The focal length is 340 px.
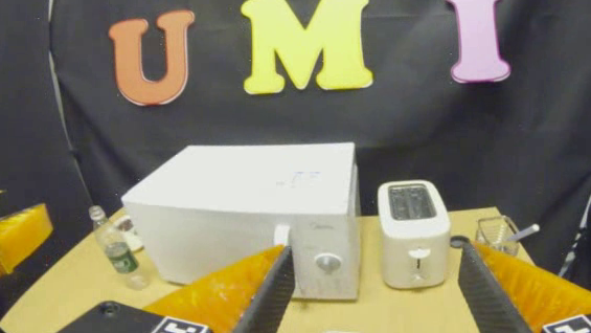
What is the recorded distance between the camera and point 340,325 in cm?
54.2

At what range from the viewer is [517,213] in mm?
908

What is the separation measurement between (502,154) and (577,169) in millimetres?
301

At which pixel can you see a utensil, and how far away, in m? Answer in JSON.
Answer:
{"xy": [527, 230], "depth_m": 0.507}

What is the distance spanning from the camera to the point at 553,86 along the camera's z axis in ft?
2.40

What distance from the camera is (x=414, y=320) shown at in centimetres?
52.0

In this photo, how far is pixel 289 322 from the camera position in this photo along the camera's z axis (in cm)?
56.1

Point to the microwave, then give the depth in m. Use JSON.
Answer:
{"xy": [245, 207], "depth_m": 0.524}

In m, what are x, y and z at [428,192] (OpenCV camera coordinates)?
(0.276, 0.067, 0.668)

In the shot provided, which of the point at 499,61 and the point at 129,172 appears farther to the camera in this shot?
the point at 129,172

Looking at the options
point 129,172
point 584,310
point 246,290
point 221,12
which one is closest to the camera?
point 584,310

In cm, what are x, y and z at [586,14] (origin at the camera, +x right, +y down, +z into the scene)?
(84.1, -49.1, 60.9)

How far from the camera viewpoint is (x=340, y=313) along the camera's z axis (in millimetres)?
570

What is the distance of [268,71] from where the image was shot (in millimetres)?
919

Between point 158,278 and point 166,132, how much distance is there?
52.2 centimetres

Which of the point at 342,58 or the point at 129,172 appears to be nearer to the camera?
the point at 342,58

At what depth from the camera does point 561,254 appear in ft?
3.14

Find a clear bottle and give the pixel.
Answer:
(117, 250)

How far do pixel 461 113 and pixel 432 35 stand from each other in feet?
0.86

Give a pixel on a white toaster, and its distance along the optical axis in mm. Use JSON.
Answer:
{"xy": [412, 243], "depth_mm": 544}

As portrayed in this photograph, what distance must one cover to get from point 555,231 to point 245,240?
1070mm
